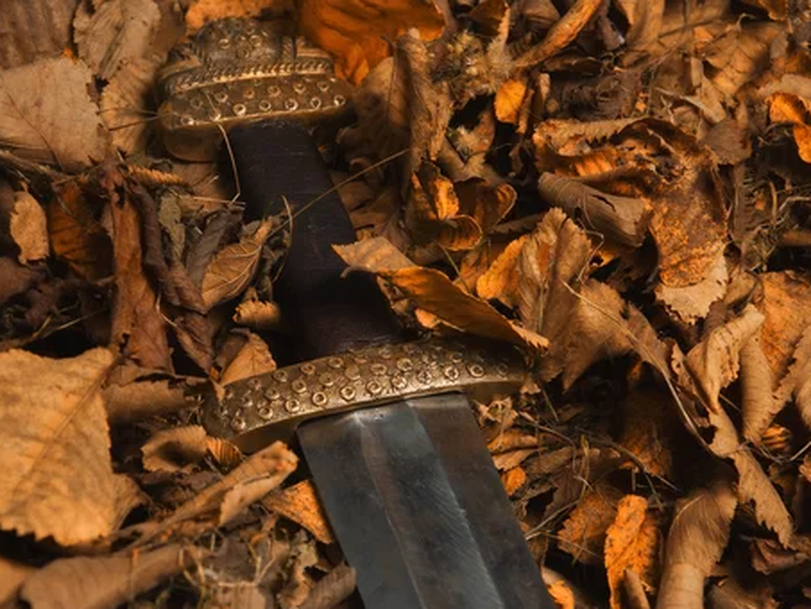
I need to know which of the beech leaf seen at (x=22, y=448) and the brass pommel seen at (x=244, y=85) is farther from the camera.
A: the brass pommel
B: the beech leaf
A
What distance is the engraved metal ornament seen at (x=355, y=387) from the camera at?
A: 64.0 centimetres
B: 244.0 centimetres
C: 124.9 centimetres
A
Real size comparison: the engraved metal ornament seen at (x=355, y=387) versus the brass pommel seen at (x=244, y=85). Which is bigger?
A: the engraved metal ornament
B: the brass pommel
A
